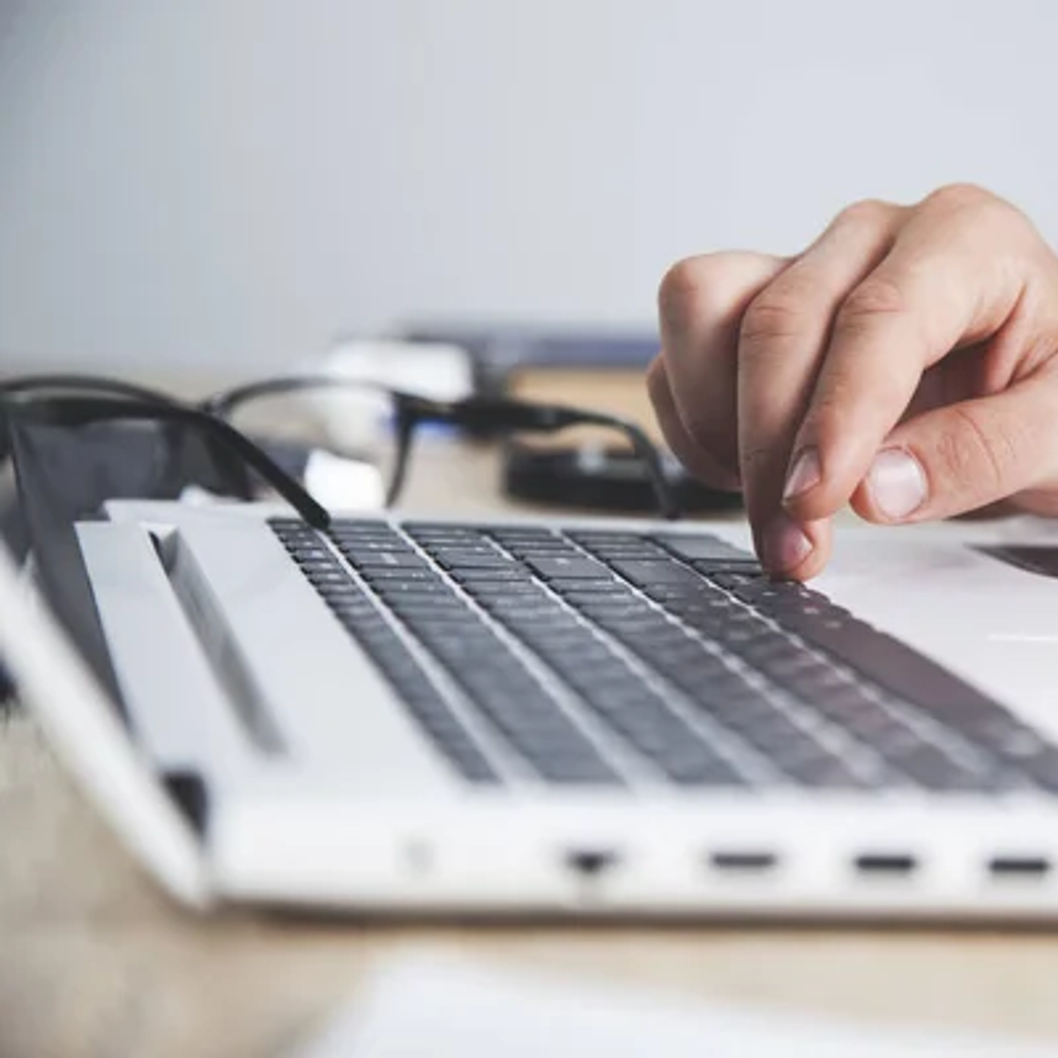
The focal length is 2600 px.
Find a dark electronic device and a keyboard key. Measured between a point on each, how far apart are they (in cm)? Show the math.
Dark electronic device: pixel (604, 482), depth ≈ 67.8 cm
Keyboard key: pixel (702, 548), depth ≈ 53.0 cm
Gap in the image plane ≈ 3.5 cm
Depth gap = 67.8 - 53.0 = 14.8 cm
Total distance = √(gap in the image plane² + depth gap²) = √(3.5² + 14.8²) = 15.2 cm
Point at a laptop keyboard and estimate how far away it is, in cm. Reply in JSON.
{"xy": [659, 662], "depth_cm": 42.2}
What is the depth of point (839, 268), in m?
0.537
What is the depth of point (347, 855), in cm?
36.8
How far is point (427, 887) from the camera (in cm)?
37.1
